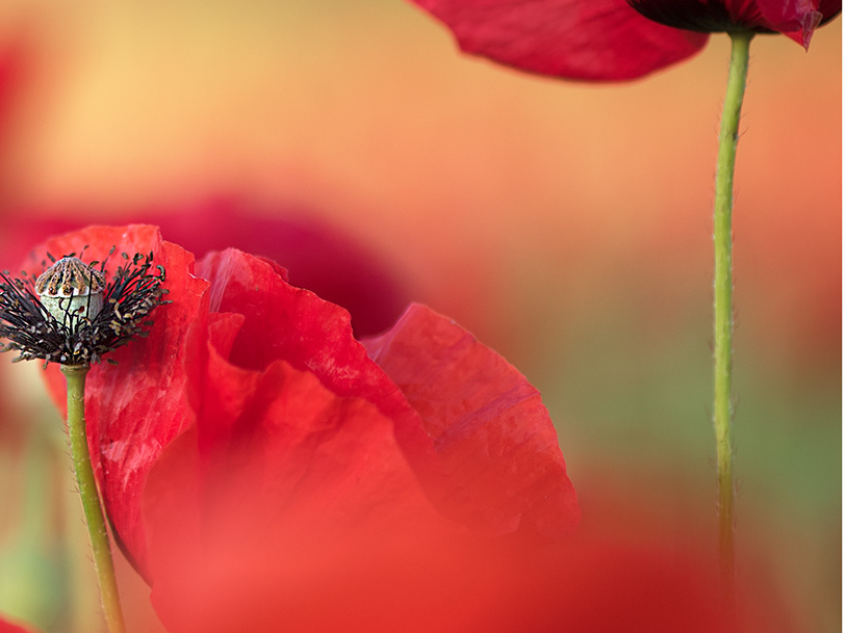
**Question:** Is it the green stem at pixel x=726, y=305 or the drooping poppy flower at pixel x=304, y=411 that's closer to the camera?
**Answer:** The drooping poppy flower

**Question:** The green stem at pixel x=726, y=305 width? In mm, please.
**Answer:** 2 mm

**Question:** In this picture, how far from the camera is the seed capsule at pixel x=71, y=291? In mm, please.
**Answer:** 172 mm

